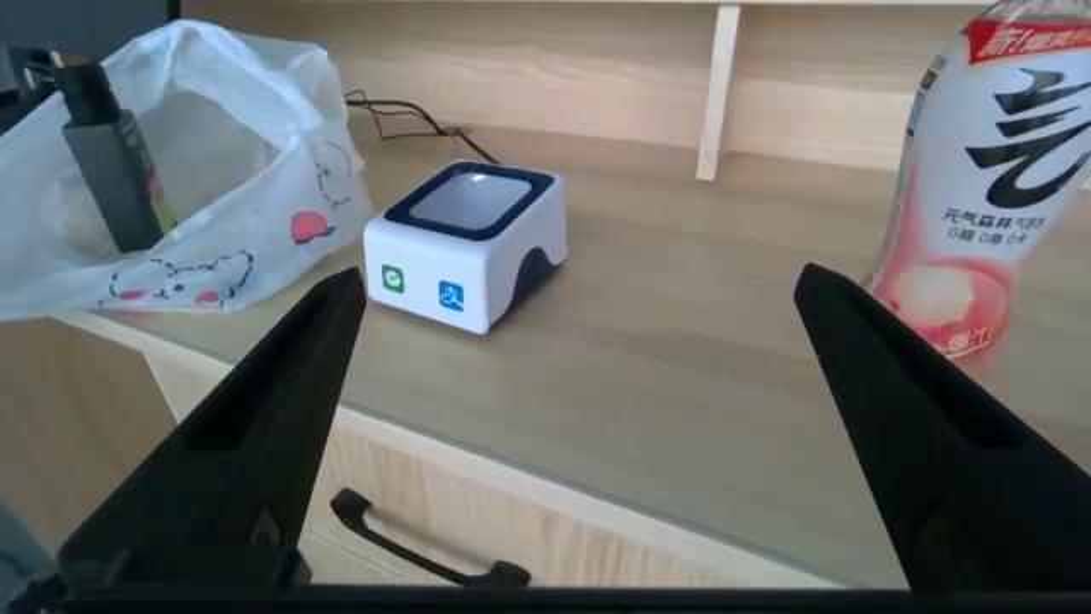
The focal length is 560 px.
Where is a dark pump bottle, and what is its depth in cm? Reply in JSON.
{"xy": [104, 145], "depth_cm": 41.2}
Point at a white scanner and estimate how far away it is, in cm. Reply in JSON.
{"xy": [464, 244], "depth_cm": 32.3}
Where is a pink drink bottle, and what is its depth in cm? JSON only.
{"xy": [999, 171], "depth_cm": 21.3}
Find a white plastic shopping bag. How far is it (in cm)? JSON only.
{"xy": [224, 222], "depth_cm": 38.9}
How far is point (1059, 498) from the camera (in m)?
0.067
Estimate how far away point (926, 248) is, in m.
0.244
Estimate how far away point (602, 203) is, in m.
0.520
